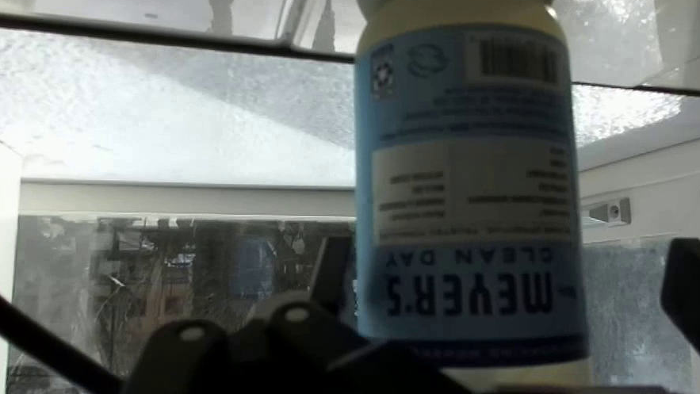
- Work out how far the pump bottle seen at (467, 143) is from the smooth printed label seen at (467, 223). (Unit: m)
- About 0.020 meters
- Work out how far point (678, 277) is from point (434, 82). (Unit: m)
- About 0.082 meters
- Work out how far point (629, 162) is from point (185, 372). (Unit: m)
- About 0.359 meters
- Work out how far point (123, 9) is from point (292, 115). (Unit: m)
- About 0.113 meters
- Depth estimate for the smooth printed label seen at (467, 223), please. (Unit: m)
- About 0.139 meters
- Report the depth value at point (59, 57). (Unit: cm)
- About 21.2 centimeters
